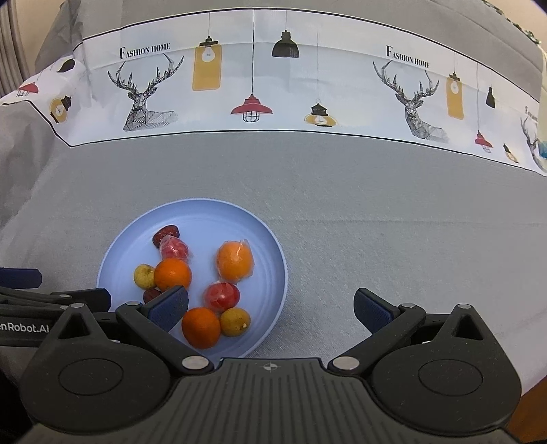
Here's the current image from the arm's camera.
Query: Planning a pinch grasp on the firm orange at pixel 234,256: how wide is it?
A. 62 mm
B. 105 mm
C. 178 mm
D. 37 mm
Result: D. 37 mm
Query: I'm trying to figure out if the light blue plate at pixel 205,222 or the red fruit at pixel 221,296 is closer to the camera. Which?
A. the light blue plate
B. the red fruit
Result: B. the red fruit
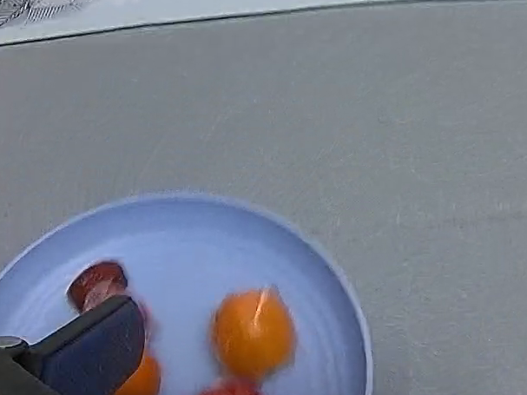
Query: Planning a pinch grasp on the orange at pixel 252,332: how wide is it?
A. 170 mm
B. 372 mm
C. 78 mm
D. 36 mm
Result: D. 36 mm
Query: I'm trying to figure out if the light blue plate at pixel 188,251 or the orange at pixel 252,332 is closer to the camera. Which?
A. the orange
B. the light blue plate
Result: A. the orange
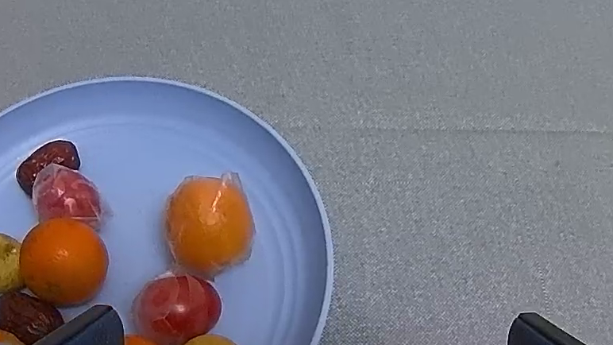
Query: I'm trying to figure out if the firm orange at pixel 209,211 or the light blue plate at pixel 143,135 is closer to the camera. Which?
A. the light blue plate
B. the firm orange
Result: B. the firm orange
